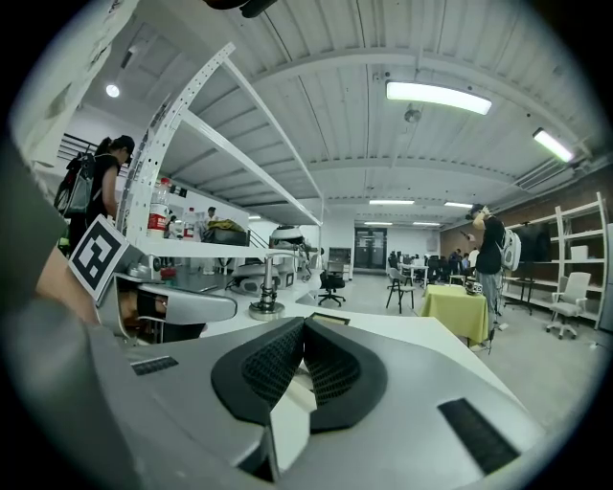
From the lens, the point at (x=234, y=168) is about 0.7 metres away.
From the lens, the point at (x=404, y=249) is about 4.5 metres away.
From where the picture was taken, the point at (x=348, y=319) is about 0.5 metres away.
The 3D distance between the point at (x=245, y=219) and the point at (x=404, y=249) comes to 5.2 metres.
The point at (x=254, y=226) and the point at (x=348, y=319) are 5.0 metres apart.
The depth of the point at (x=254, y=226) is 5.0 metres.
Ranking the point at (x=275, y=208) and the point at (x=402, y=172) by depth, the farther comes out as the point at (x=402, y=172).
The distance from the camera to the point at (x=245, y=219) is 3.8 metres.
